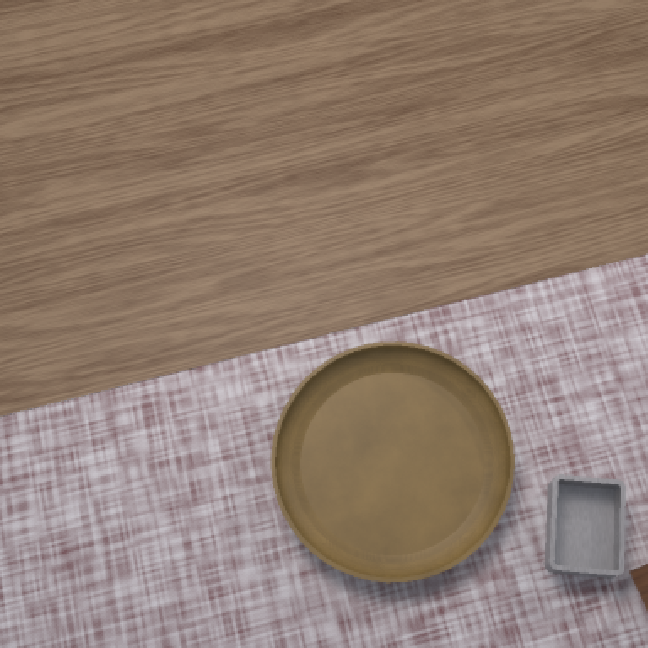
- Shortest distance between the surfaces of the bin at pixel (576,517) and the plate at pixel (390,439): 1.4 inches
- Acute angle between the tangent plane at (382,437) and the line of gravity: 90°
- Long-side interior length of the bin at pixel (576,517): 3.1 inches
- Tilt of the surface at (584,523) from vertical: 90°
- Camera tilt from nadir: 19°
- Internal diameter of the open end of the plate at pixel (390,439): 8.8 inches
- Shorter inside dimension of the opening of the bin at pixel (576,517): 2.3 inches
